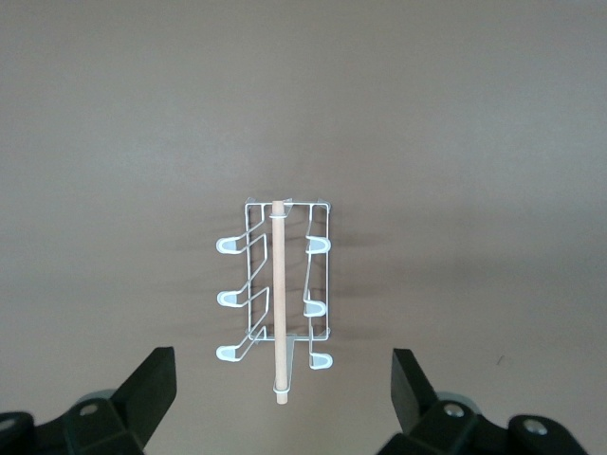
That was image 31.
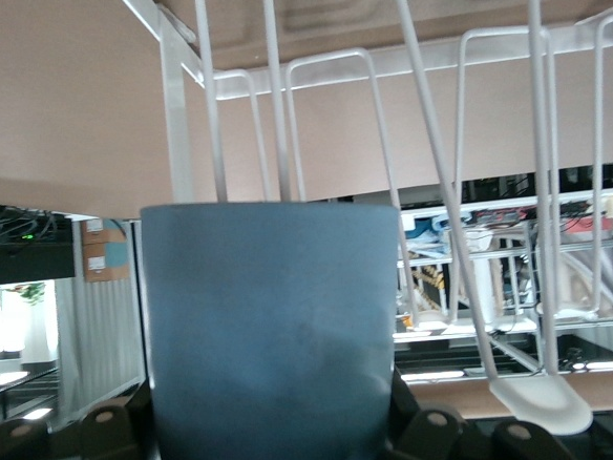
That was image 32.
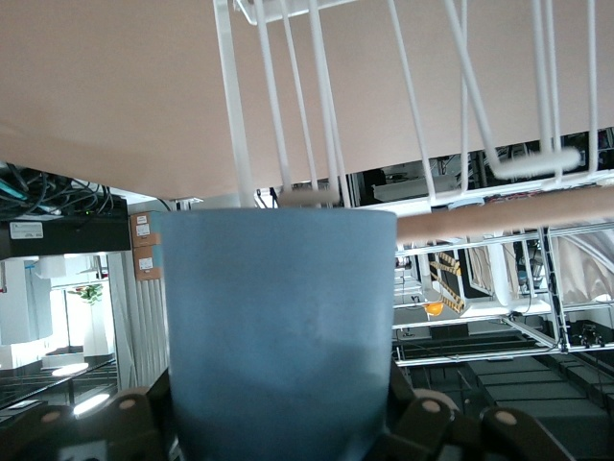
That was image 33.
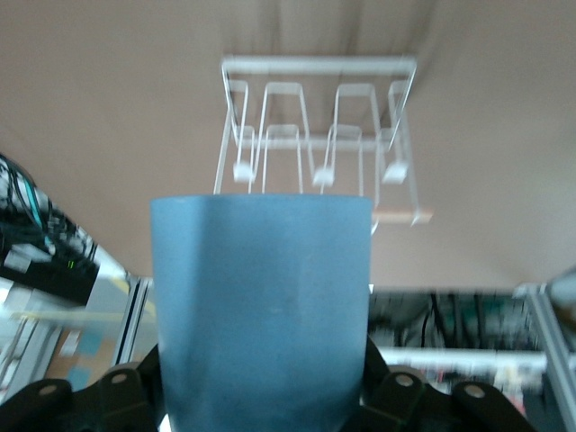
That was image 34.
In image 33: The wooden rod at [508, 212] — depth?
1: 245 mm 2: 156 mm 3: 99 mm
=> 2
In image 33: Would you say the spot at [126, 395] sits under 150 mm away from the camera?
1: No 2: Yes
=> 2
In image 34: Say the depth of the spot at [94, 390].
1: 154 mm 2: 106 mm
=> 2
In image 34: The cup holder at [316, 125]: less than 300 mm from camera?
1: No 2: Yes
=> 1
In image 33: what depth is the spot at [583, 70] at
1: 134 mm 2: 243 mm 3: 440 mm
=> 3
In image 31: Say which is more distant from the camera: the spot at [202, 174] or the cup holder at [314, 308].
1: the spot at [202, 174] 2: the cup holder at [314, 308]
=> 1
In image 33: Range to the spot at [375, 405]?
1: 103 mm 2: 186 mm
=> 1
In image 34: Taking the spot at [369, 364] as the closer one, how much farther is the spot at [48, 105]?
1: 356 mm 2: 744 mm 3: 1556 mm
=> 1
